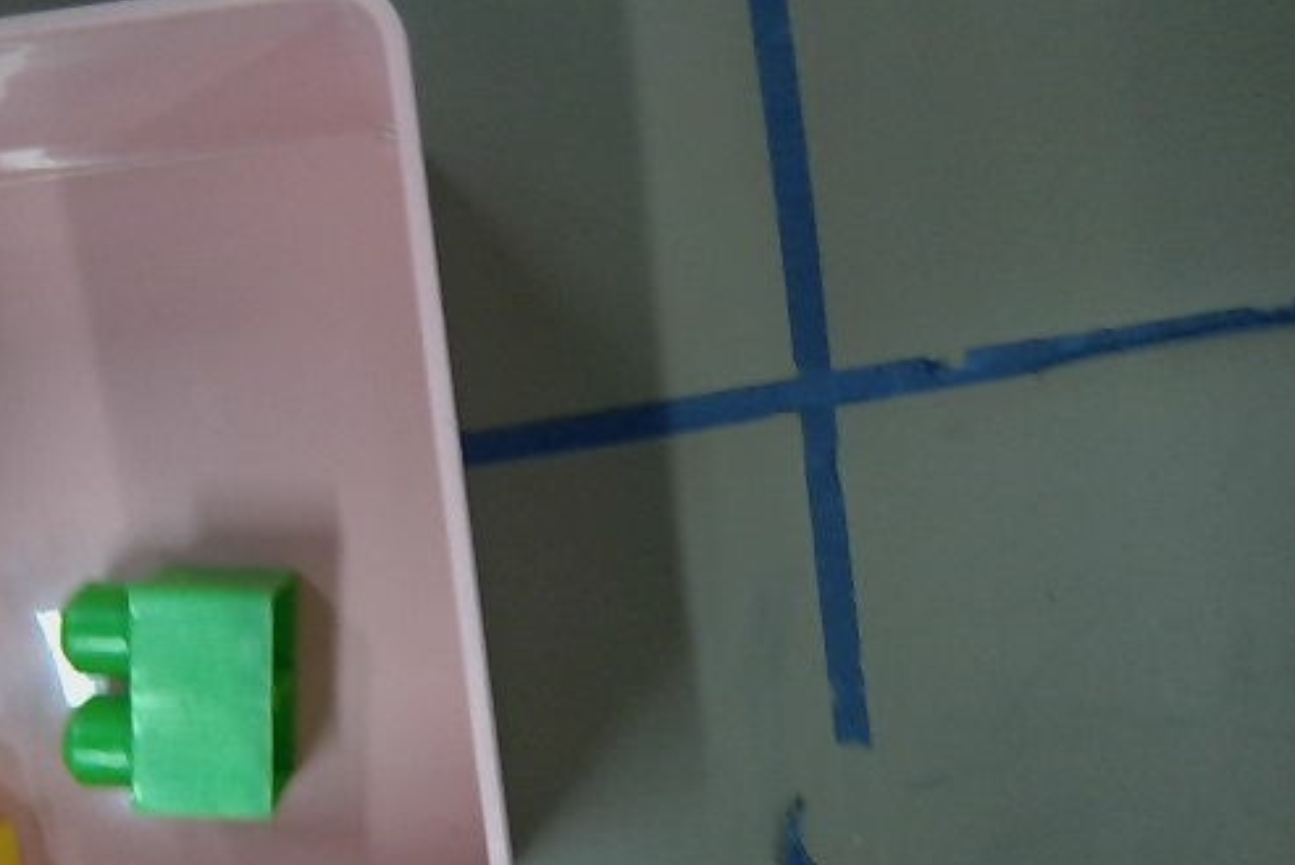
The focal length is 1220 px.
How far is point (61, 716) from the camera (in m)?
0.358
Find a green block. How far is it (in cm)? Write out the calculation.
Location: (193, 734)
Endpoints: (178, 569), (178, 816)
Apparent size = 816 - 569 = 247 px
Physical size ≈ 6.6 cm
Depth = focal length * physical size / apparent size = 1220 * 6.6 / 247 = 32.6 cm
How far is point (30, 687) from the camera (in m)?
0.357
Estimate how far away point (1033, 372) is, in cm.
33.8
